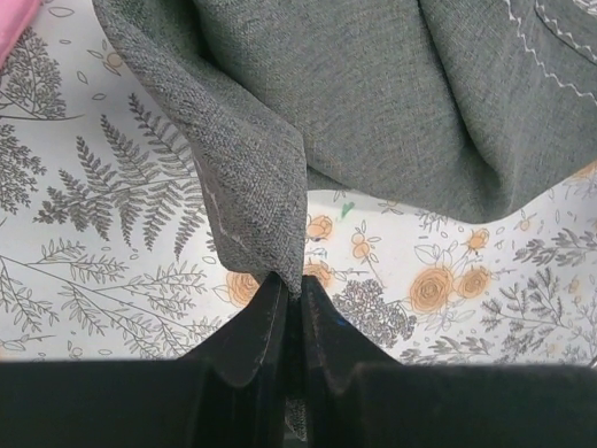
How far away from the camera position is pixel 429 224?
0.34m

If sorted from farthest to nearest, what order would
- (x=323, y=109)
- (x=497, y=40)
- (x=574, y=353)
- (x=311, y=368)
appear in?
(x=574, y=353) > (x=497, y=40) > (x=323, y=109) > (x=311, y=368)

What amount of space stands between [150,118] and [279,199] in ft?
0.47

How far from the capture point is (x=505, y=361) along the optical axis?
420 mm

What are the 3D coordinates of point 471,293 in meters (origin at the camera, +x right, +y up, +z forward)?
(0.146, -0.059, 0.378)

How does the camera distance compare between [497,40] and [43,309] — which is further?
[43,309]

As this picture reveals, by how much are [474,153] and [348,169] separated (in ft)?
0.33

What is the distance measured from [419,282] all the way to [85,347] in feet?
0.80

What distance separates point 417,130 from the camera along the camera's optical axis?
261 mm

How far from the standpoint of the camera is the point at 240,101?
193 millimetres

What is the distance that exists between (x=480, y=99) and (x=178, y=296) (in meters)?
0.22

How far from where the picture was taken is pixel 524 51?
0.27m

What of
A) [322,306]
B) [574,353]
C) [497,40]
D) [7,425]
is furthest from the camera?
[574,353]

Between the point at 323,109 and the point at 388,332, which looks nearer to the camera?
the point at 323,109

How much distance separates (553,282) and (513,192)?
134 millimetres

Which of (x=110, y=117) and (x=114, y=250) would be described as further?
(x=114, y=250)

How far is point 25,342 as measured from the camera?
27.1 centimetres

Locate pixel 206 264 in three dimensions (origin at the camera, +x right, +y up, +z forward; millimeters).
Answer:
(-60, -26, 292)

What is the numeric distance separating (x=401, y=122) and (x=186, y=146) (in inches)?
4.91

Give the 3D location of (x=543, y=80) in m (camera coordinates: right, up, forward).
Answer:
(0.159, 0.093, 0.291)

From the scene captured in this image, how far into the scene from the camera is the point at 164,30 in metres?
0.17

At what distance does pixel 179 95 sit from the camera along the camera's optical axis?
132 mm

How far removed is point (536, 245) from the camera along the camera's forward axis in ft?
1.26
